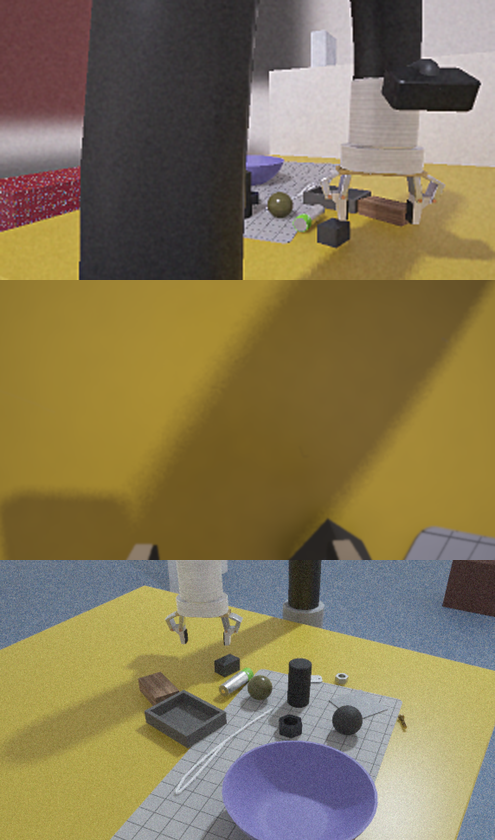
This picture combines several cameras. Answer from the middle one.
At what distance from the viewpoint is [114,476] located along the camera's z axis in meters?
0.180

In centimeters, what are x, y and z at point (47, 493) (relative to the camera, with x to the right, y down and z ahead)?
(-10.1, 3.5, 18.1)

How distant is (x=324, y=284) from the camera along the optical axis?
159mm

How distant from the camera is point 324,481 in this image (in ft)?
0.613

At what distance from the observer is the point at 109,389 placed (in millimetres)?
168

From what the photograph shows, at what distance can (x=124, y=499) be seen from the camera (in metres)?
0.184

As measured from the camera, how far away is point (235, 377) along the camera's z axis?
0.556ft

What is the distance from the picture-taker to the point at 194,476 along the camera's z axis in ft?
0.599

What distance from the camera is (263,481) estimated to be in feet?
0.607

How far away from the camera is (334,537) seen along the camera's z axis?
17.8 centimetres
